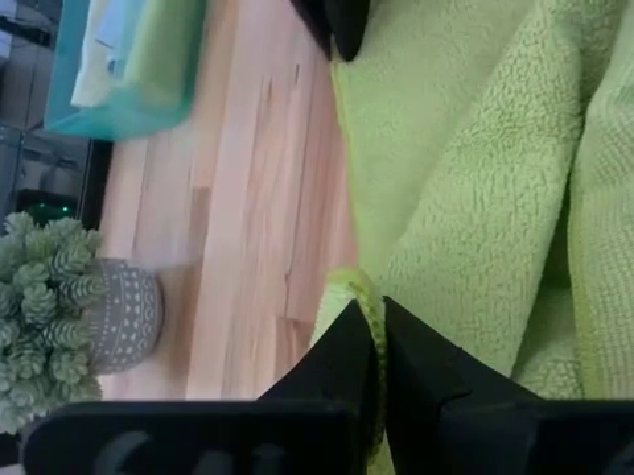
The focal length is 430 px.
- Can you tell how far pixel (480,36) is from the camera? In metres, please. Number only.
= 0.188
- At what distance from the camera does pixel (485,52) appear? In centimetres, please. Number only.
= 18.5
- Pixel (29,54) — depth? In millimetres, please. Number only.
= 3417
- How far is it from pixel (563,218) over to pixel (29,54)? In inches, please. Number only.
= 168.4
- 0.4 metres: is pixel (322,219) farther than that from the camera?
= No
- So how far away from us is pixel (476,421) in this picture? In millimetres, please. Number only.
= 47
